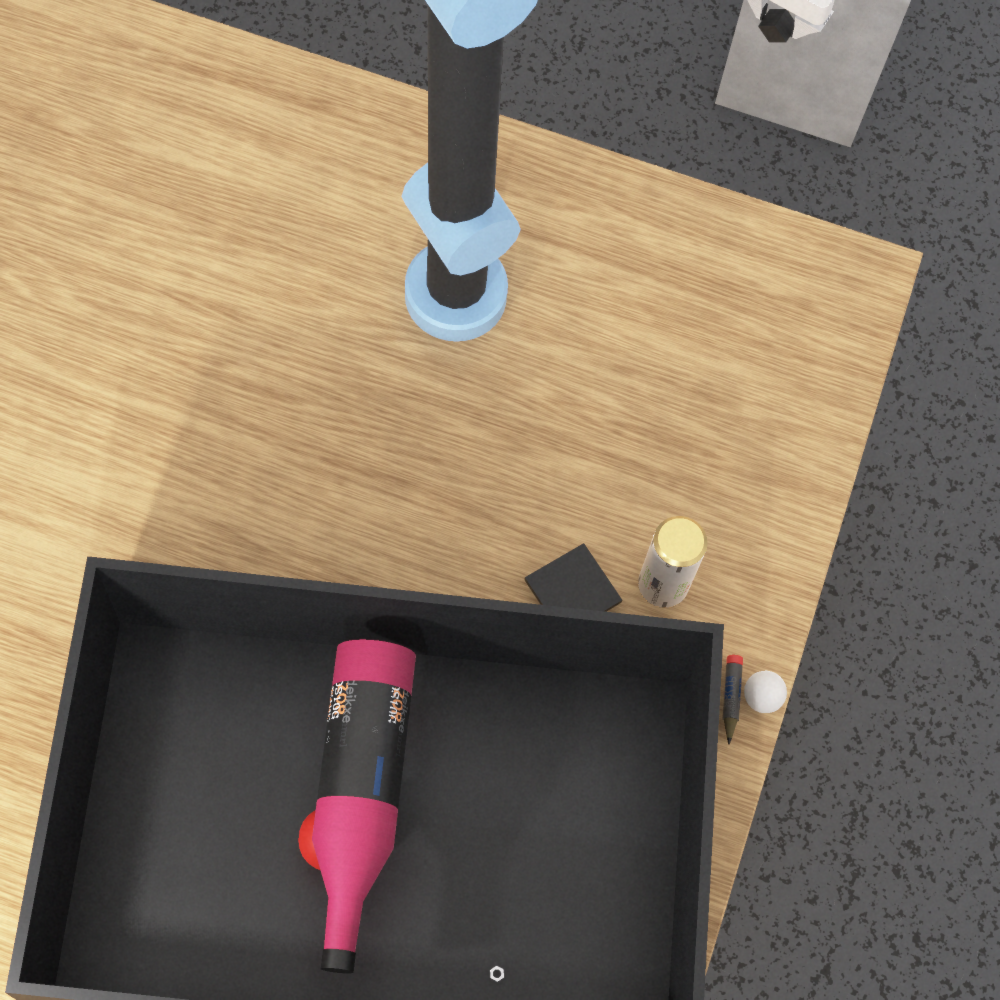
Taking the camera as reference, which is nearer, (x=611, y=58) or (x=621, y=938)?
(x=621, y=938)

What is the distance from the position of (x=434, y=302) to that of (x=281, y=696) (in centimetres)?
45.8

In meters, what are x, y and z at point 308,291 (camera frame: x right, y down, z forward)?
(-0.210, -0.229, 2.071)

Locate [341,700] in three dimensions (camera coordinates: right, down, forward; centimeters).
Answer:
(-14.8, 18.8, 176.6)

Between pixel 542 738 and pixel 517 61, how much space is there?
1.43 metres

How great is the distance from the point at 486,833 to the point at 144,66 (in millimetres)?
966

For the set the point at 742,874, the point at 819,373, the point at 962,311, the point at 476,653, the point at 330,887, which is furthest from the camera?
the point at 962,311

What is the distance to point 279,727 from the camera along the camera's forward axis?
1885 mm

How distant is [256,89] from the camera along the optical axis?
2163mm

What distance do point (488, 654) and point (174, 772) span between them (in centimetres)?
33.2

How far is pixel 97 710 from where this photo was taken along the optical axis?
6.056 feet

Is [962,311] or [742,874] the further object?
[962,311]

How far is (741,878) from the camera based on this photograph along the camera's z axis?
8.267 ft

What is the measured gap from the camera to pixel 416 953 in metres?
1.81

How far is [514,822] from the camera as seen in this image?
1862mm

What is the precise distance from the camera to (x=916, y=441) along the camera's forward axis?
109.10 inches

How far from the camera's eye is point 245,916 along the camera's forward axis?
1815mm
